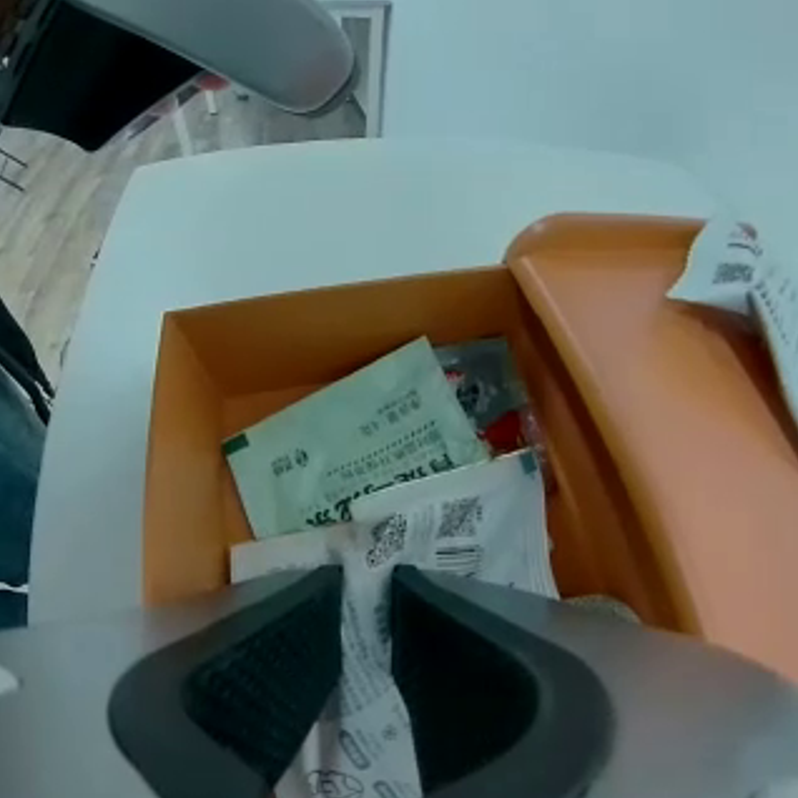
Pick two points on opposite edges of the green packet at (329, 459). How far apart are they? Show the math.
True span: about 8.6 cm
Endpoints: (244, 503), (455, 397)
Span in pixels = sqrt((455 - 244)^2 + (503 - 397)^2) = 236 px
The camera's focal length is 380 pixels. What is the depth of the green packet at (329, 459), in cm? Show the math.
Distance = focal length * true span / span in pixels = 380 * 8.6 / 236 = 13.8 cm
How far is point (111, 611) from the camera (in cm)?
11.4
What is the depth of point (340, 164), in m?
0.273
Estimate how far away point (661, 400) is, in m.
0.089
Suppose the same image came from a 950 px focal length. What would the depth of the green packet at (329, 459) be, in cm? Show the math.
Distance = focal length * true span / span in pixels = 950 * 8.6 / 236 = 34.6 cm
